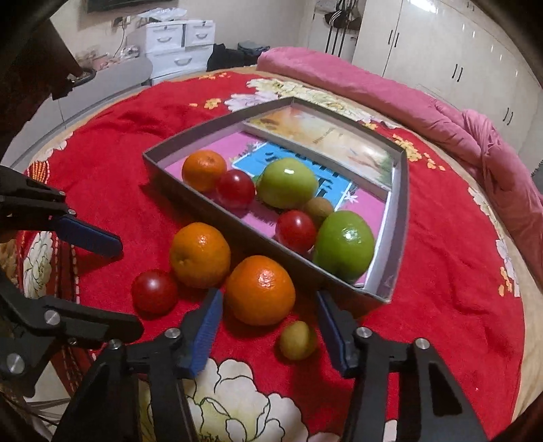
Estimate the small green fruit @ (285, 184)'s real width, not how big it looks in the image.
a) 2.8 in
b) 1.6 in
b) 1.6 in
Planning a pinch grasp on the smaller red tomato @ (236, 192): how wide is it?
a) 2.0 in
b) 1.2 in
b) 1.2 in
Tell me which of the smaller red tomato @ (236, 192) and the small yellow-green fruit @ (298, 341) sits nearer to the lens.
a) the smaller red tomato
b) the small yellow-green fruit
b) the small yellow-green fruit
